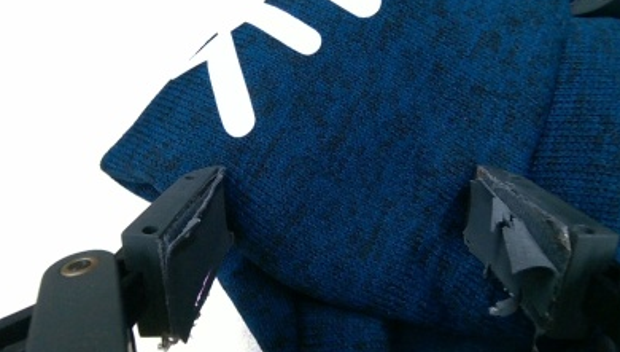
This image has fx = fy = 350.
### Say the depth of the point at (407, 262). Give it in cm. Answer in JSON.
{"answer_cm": 9.8}

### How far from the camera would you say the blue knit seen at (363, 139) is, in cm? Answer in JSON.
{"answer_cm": 10.7}

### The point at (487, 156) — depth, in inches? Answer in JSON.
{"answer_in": 3.9}

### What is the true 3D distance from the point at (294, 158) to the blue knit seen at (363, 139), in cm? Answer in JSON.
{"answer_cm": 2.2}

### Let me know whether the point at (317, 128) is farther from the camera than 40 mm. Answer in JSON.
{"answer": true}

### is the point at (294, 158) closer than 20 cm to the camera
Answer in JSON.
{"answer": true}

